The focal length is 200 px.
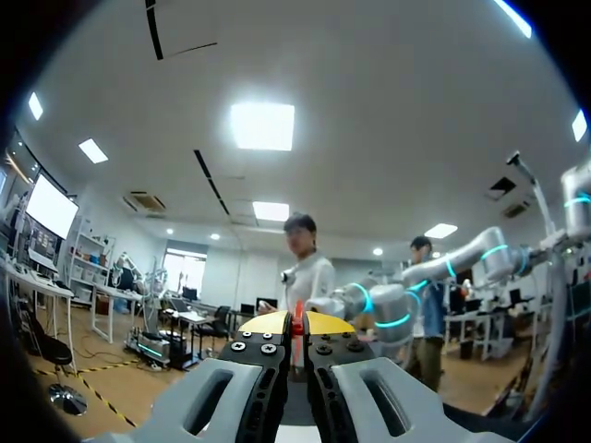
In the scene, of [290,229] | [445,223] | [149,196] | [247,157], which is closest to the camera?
[290,229]

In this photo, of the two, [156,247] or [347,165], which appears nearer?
[347,165]

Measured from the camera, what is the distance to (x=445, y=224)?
338.4cm

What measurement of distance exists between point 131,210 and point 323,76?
4779 millimetres

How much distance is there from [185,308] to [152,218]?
9.227 ft

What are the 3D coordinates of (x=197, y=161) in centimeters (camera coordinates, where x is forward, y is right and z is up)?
(217.9, -133.0, 87.2)

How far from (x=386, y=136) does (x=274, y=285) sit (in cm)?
418.5

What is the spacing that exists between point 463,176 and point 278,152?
2586mm

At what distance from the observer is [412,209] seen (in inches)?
117.54

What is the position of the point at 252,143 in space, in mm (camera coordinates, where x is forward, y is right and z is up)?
(1876, -496, 890)

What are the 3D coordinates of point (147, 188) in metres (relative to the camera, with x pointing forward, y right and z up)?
(2.702, -2.765, 0.719)

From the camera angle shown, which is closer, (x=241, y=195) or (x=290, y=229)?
(x=290, y=229)

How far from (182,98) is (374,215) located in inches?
130.38

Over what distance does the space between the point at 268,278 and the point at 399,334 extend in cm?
467.1

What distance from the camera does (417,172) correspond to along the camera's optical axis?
7.030ft

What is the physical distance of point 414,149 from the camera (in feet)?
5.929

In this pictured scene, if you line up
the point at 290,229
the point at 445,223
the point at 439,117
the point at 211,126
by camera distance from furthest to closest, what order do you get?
the point at 445,223
the point at 211,126
the point at 439,117
the point at 290,229

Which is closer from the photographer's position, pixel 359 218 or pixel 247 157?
pixel 247 157

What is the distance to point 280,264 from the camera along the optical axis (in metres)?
4.992

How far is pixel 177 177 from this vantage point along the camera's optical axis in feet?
8.172

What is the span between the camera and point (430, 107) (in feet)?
4.131

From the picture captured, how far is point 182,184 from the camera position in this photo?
2642 millimetres

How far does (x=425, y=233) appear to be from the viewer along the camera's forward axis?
388.6 centimetres
